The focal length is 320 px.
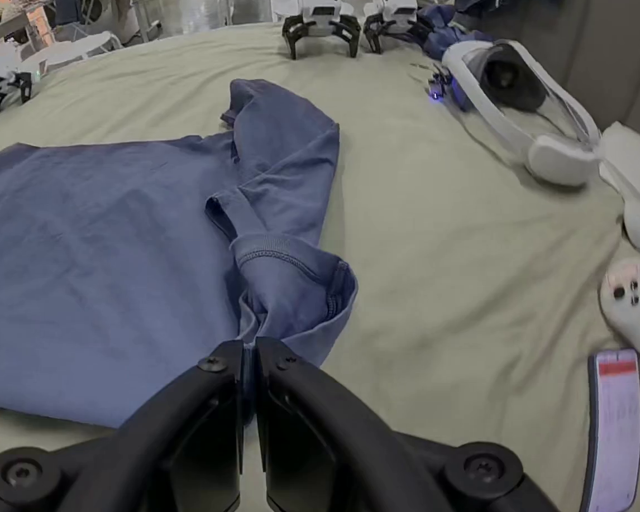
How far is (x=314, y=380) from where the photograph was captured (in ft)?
0.272

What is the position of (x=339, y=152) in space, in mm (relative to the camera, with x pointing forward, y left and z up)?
(361, -26, 120)

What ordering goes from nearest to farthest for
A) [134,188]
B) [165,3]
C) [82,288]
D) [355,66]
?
1. [82,288]
2. [134,188]
3. [355,66]
4. [165,3]

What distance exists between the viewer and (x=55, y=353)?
0.180 meters

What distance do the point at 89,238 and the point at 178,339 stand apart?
15.4 centimetres

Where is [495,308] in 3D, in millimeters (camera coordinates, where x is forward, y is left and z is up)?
(252, -152, -49)

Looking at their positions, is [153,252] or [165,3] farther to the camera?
[165,3]

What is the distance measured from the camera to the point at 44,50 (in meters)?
0.896

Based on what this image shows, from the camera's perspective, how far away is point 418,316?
0.816 feet

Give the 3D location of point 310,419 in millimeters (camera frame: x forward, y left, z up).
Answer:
(72, 1, -40)

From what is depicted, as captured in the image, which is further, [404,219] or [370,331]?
[404,219]

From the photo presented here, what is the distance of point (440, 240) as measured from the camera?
29.1 centimetres

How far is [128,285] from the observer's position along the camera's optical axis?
0.230m

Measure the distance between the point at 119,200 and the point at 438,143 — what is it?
38.5cm

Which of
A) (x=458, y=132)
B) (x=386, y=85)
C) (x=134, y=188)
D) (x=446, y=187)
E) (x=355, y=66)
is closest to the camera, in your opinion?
(x=134, y=188)

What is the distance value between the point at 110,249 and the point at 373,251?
241 mm

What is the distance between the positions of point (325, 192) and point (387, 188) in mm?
73

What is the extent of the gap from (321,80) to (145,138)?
0.302 m

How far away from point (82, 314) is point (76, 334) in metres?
0.020

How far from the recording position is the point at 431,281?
0.877 ft

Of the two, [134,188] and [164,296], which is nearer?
[164,296]

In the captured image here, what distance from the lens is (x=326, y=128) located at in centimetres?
34.7

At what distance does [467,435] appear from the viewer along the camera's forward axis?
0.196 m
